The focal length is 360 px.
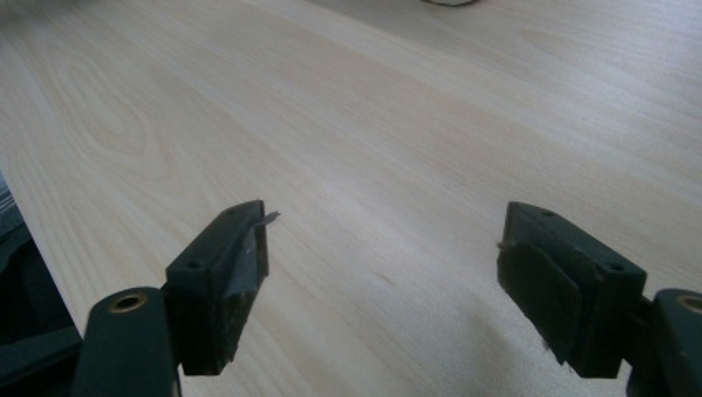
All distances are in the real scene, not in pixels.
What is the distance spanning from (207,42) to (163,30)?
48 millimetres

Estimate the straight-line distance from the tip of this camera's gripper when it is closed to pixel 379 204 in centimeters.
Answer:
4.4

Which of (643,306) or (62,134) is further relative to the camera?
(62,134)

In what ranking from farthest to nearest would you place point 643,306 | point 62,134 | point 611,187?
point 62,134, point 611,187, point 643,306

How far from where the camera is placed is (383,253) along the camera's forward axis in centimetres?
14.3

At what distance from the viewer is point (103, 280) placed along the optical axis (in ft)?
0.509

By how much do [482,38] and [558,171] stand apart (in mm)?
98

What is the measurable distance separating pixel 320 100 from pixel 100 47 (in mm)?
192

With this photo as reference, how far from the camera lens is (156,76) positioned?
0.233 metres

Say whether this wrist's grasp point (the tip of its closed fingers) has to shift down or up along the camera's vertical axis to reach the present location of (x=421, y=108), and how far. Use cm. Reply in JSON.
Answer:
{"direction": "up", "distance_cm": 5.2}

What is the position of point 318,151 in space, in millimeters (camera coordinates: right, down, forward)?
(-16, -23, 177)

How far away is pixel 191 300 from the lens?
0.213ft

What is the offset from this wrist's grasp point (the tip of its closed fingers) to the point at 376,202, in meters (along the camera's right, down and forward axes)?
(0.003, -0.005, 0.044)

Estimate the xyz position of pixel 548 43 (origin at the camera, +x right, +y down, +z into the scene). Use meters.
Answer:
(0.108, -0.084, 0.195)

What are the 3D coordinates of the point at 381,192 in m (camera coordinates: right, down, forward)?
(0.014, -0.002, 0.159)

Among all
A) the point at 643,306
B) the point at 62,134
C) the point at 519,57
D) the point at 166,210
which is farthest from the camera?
the point at 62,134

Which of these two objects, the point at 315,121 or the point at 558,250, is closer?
the point at 558,250

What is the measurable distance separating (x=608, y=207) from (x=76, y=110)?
0.293 meters

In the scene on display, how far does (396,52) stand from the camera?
8.29 inches

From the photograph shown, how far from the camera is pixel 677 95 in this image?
16.4cm

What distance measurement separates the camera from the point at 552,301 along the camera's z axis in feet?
0.248

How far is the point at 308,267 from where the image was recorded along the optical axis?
144 millimetres

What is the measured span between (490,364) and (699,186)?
4.31 inches

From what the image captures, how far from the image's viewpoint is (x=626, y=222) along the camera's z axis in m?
0.135

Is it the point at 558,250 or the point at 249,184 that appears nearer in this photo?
the point at 558,250

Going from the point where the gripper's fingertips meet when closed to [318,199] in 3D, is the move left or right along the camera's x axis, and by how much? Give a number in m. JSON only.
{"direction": "left", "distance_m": 0.023}

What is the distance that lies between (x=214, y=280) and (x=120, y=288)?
0.115m
